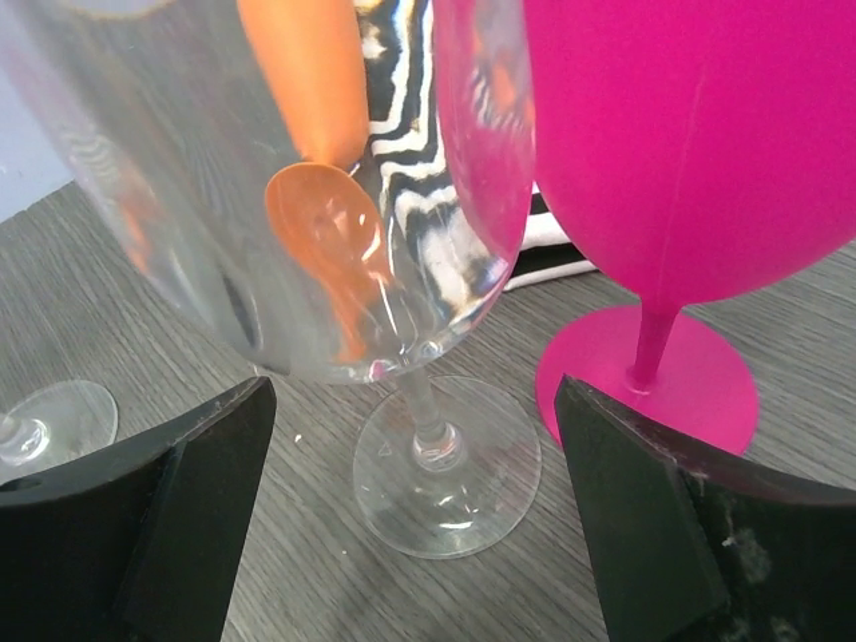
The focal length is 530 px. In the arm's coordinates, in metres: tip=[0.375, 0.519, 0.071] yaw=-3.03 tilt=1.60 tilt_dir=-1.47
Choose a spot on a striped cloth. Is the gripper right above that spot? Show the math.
Striped cloth: pixel (549, 257)
Where the gripper would land: (439, 466)
Error right in the image ≈ 0.052 m
Error up in the image ≈ 0.086 m
Image right, in the arm's axes = (cos(yaw), sin(yaw)) = (cos(-3.03), sin(-3.03)) = (-0.994, -0.111)
Image up, in the arm's axes = (-sin(yaw), cos(yaw)) = (0.111, -0.994)
Move = error right * image right + error up * image up = 0.052 * (-0.994, -0.111) + 0.086 * (0.111, -0.994) = (-0.042, -0.091) m
New position = tip + move = (0.375, 0.519) + (-0.042, -0.091) = (0.333, 0.428) m
Distance to move = sqrt((-0.042)^2 + (-0.091)^2) = 0.100 m
Lined up (within 0.02 m)? 0.100 >= 0.02, so no
